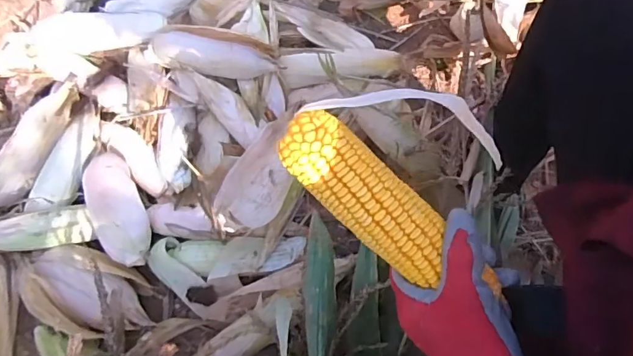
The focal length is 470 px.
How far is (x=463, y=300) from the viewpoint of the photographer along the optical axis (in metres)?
0.30

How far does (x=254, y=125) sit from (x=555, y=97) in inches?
17.66

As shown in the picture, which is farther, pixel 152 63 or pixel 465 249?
pixel 152 63

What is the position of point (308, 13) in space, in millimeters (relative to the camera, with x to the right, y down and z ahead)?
(-14, -317, 898)

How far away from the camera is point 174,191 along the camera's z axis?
74.6cm

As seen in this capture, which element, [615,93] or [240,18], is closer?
[615,93]

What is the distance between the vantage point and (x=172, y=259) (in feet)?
2.38

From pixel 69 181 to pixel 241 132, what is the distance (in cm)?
29.3

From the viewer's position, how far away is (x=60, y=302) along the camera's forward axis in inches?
27.00

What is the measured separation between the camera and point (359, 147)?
1.094ft

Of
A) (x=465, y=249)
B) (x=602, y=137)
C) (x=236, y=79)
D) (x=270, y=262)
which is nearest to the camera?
(x=465, y=249)

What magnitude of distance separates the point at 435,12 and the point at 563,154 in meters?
0.48

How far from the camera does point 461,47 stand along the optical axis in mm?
772

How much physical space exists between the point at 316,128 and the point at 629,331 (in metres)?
0.23

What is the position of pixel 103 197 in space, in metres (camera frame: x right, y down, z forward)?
(-0.306, 0.026, 0.713)

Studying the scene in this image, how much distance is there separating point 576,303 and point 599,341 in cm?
3.1

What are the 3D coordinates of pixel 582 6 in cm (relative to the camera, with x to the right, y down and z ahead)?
(28.2, -18.2, 47.0)

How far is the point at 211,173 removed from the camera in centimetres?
70.3

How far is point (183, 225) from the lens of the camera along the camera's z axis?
74.4 cm

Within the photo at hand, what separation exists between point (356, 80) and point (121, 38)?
17.75 inches

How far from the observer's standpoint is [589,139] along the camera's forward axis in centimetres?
54.9

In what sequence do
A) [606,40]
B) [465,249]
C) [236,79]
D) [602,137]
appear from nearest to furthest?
[465,249] → [606,40] → [602,137] → [236,79]
